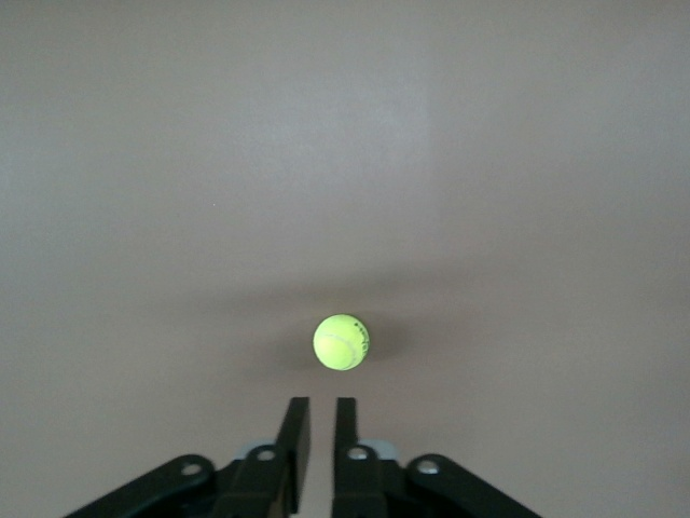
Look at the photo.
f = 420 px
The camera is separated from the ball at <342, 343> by 49 cm.
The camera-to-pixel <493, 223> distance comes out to 51 cm.
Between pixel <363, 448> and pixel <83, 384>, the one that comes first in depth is pixel <363, 448>.
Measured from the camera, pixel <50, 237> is 52 cm away.
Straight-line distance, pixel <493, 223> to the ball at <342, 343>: 23 cm.
